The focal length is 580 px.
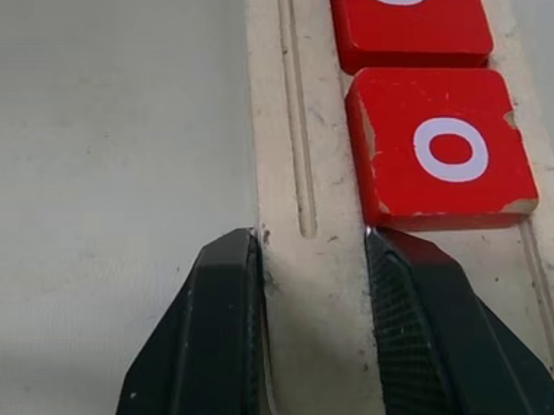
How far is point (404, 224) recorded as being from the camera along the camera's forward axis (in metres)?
0.10

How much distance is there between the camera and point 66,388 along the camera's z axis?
0.309ft

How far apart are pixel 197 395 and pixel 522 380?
0.04 m

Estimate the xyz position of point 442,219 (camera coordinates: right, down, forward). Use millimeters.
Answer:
(29, 2, 102)

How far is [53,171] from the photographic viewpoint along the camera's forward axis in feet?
0.35

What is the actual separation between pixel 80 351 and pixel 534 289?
0.259 ft

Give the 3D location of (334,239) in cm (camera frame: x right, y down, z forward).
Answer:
(1.0, 0.5, 9.8)

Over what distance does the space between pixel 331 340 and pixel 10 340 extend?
0.05 m

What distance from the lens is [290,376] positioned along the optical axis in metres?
0.09

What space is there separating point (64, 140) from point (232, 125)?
33mm

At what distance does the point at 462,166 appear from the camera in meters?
0.10

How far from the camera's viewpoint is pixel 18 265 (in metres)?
0.10

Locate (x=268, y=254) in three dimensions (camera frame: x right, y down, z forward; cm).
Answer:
(-0.1, 0.8, 9.5)

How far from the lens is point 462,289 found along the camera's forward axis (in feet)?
0.25

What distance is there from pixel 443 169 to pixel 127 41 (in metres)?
0.07

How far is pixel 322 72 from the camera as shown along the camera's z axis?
113 mm

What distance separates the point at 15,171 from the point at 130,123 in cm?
2.3

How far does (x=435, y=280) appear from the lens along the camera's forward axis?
78 mm
